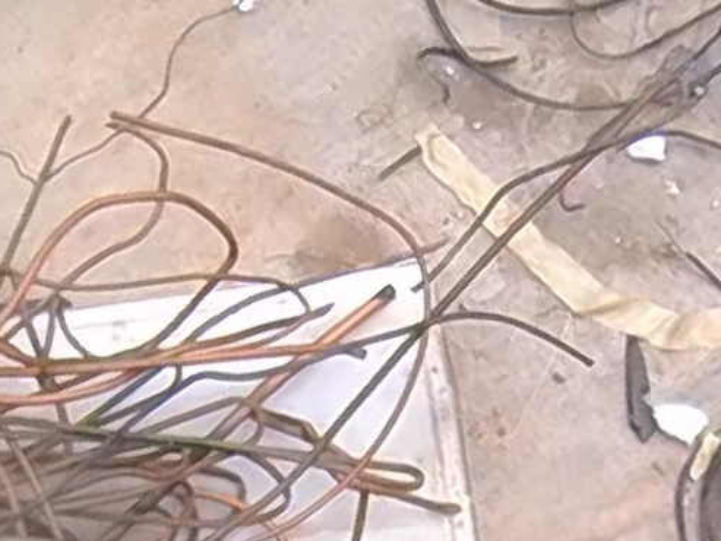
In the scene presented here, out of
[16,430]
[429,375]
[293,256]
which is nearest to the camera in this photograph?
[16,430]

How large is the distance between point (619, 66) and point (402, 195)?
33.0 centimetres

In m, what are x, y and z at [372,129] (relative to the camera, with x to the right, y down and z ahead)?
(0.015, -0.180, 1.343)

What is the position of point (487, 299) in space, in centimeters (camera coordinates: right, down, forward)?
(15.7, 3.5, 130.0)

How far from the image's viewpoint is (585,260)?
4.282 feet

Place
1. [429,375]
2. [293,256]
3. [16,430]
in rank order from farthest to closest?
[293,256] → [429,375] → [16,430]

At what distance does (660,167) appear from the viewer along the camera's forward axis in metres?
1.321

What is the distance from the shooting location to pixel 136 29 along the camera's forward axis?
4.530 feet

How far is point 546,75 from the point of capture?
1357 millimetres

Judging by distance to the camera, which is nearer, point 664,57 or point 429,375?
point 429,375

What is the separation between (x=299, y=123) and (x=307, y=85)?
0.050 metres

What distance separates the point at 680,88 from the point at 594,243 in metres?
0.242

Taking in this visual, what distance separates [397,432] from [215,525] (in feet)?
0.736

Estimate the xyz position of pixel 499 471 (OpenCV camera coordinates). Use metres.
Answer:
(0.167, 0.242, 1.269)

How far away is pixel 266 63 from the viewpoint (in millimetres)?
1357

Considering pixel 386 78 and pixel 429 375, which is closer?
pixel 429 375

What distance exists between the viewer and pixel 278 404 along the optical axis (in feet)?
4.047

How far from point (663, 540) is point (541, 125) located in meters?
0.530

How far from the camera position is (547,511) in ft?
4.149

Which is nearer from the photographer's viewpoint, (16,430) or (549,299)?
(16,430)

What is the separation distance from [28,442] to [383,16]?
70.4 centimetres

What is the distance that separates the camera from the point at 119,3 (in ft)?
4.537

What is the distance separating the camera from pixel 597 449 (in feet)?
4.192
